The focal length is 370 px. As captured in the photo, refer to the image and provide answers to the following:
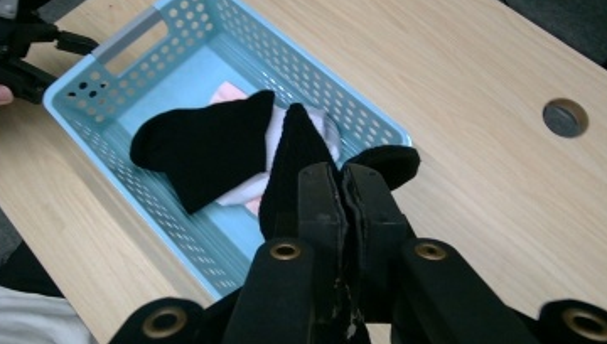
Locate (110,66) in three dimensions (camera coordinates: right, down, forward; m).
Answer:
(-0.242, -0.132, 0.457)

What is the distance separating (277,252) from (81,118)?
0.392m

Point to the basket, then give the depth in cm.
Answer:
(117,39), 36.6 cm

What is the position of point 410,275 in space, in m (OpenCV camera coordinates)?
(0.019, 0.019, 0.066)

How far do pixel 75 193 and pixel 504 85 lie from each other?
1.647 ft

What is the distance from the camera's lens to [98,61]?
14.33 inches

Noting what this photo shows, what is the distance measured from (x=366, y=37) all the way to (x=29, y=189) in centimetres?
42.9

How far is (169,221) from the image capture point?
34.5 cm

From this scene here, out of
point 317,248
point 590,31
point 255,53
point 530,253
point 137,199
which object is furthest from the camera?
point 590,31

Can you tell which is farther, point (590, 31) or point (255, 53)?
point (590, 31)

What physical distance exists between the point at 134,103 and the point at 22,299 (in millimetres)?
262

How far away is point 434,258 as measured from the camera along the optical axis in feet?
0.226

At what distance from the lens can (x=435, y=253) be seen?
0.071m

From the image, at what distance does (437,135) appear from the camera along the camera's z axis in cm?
40.6

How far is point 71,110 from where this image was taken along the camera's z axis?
1.218 ft

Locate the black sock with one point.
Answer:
[289, 166]

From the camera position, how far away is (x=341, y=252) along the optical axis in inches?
3.16

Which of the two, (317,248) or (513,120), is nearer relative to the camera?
(317,248)

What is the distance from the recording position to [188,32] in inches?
16.53
